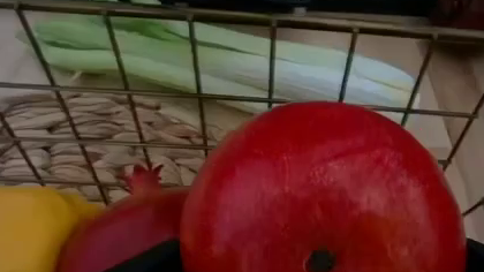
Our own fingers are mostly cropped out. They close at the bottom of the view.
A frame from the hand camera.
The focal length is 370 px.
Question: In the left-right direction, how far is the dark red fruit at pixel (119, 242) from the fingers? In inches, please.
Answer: 2.8 in to the left, roughly.

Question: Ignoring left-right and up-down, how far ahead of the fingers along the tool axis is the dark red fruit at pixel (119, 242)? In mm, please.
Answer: That'd be 20 mm.

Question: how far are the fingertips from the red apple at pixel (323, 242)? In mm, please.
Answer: 32 mm.

